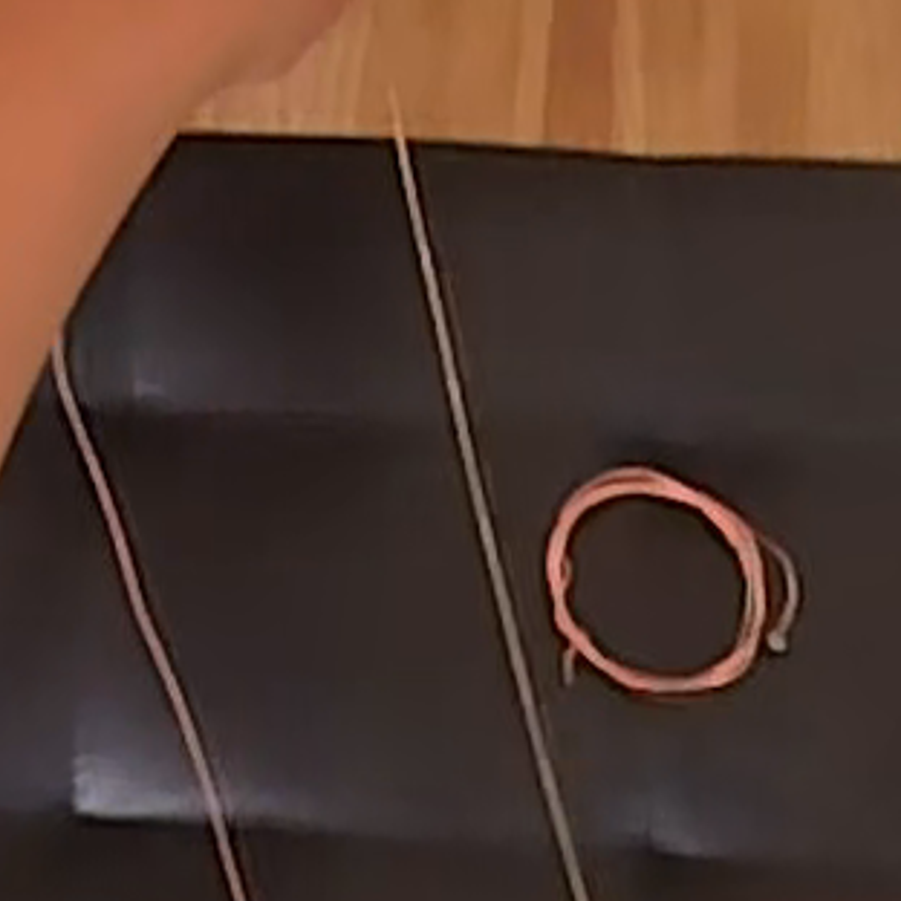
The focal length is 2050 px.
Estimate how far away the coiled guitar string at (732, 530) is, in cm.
50.6
